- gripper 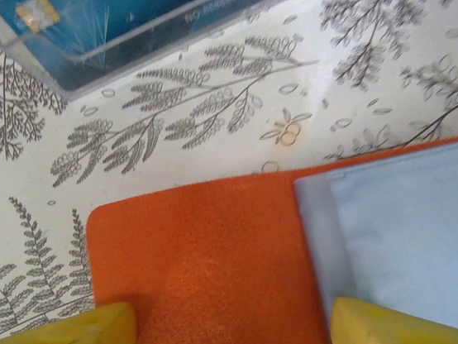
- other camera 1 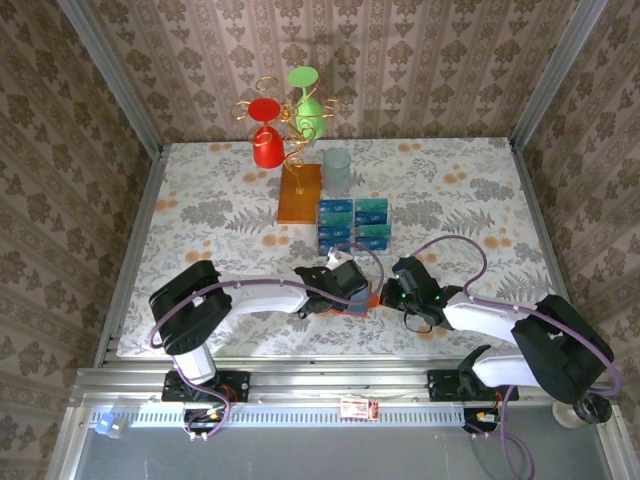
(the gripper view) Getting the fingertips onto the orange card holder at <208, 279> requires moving 1 cm left, 1 cm up and 1 cm forward.
